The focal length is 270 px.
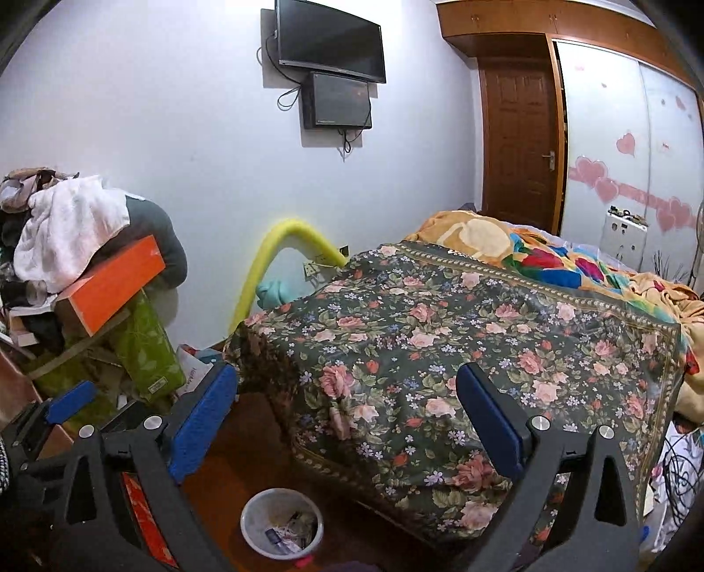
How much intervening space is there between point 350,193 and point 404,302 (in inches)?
39.17

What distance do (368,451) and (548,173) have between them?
9.586 ft

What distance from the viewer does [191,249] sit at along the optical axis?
3.151ft

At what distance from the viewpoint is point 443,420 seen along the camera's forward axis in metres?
0.348

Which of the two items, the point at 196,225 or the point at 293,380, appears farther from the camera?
the point at 196,225

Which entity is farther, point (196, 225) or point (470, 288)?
point (196, 225)

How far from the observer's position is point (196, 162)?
2.811 ft

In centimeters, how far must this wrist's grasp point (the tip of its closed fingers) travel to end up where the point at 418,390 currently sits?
33.3

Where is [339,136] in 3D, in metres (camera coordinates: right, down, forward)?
(-0.020, -0.813, 1.270)

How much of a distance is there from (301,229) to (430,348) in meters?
0.926

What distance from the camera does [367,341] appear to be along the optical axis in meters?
0.487

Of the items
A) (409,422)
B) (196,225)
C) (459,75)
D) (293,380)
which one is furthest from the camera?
(459,75)

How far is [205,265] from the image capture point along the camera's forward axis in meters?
1.024

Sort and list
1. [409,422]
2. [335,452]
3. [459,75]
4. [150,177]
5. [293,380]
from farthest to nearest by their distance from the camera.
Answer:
[459,75] > [150,177] > [293,380] > [335,452] > [409,422]

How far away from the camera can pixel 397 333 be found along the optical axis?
51.9cm

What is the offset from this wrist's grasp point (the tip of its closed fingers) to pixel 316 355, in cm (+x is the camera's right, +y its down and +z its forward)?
(-4.7, 7.4, 32.5)

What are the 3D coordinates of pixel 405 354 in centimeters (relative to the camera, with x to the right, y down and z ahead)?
(11.7, 12.0, 49.7)

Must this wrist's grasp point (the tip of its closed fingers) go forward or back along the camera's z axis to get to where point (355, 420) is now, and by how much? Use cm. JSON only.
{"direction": "forward", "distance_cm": 25.0}

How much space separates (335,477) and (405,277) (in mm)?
536

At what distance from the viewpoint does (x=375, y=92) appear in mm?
1314

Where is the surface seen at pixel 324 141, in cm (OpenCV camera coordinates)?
(-9.3, -75.6, 122.3)

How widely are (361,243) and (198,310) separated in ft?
3.304

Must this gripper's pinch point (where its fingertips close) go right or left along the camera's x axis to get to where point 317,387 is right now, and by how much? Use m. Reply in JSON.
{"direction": "left", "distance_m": 0.043}

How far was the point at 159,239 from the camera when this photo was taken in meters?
0.667

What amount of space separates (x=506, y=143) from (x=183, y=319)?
3.133 meters

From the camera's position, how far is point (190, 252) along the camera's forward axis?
0.963 metres

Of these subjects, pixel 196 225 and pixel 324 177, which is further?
pixel 324 177
